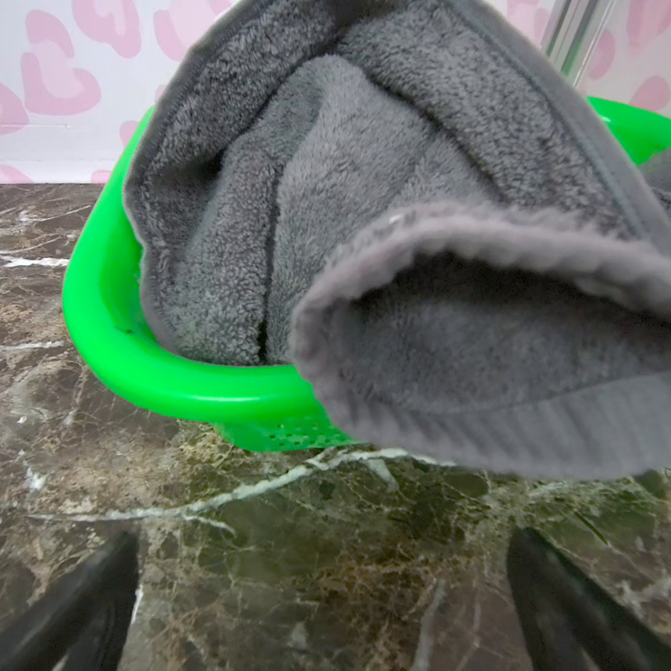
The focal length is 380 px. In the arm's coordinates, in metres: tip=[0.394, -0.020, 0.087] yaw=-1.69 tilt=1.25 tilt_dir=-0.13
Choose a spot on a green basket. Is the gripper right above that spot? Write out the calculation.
Green basket: at (260, 406)
Where the gripper would land: (311, 618)
Offset right in the picture ~ -0.016 m
Offset up in the picture ~ 0.029 m
Picture right, in the arm's axes = (cos(yaw), sin(yaw)) = (cos(-1.69), sin(-1.69)) = (-0.119, -0.993)
Picture up, in the arm's axes = (-sin(yaw), cos(yaw)) = (0.993, -0.119)
Move = offset right * picture right + offset up * picture up = -0.016 * (-0.119, -0.993) + 0.029 * (0.993, -0.119) = (0.031, 0.012) m
New position = tip + move = (0.394, -0.020) + (0.031, 0.012) = (0.425, -0.008) m
Length of the move = sqrt(0.031**2 + 0.012**2) = 0.033 m
Lined up (within 0.02 m)? 0.033 >= 0.02, so no
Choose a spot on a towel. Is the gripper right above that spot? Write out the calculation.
Towel: at (372, 194)
Where the gripper would land: (311, 618)
Offset right in the picture ~ 0.018 m
Offset up in the picture ~ 0.098 m
Picture right, in the arm's axes = (cos(yaw), sin(yaw)) = (cos(-1.69), sin(-1.69)) = (-0.119, -0.993)
Picture up, in the arm's axes = (-sin(yaw), cos(yaw)) = (0.993, -0.119)
Move = offset right * picture right + offset up * picture up = 0.018 * (-0.119, -0.993) + 0.098 * (0.993, -0.119) = (0.095, -0.030) m
New position = tip + move = (0.394, -0.020) + (0.095, -0.030) = (0.489, -0.050) m
Length of the move = sqrt(0.095**2 + (-0.030)**2) = 0.100 m
Lined up (within 0.02 m)? 0.100 >= 0.02, so no
